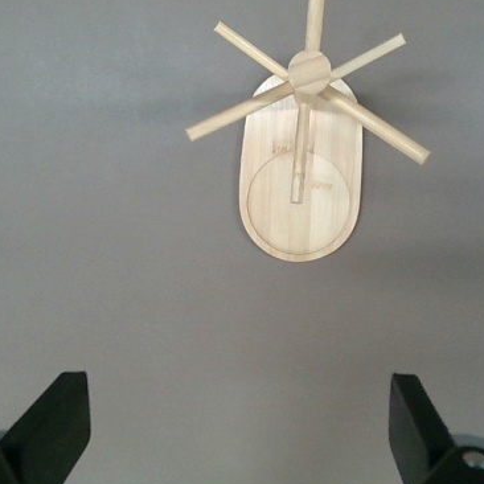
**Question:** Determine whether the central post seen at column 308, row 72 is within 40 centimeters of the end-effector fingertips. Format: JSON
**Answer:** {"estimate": true}

